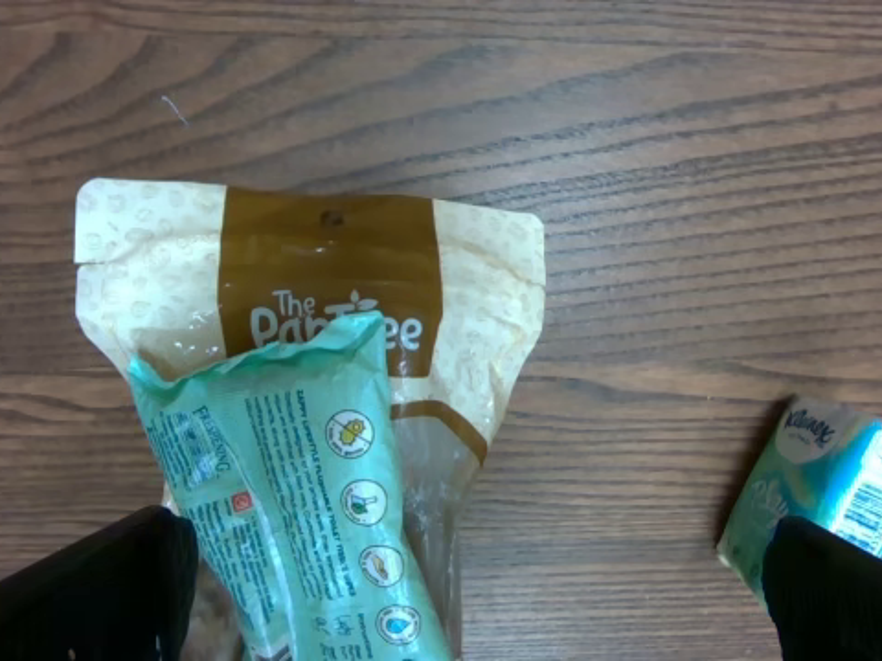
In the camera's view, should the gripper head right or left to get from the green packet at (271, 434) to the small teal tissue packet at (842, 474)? right
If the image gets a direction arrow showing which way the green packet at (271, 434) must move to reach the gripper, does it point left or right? right
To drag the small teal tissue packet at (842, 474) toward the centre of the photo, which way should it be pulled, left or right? left
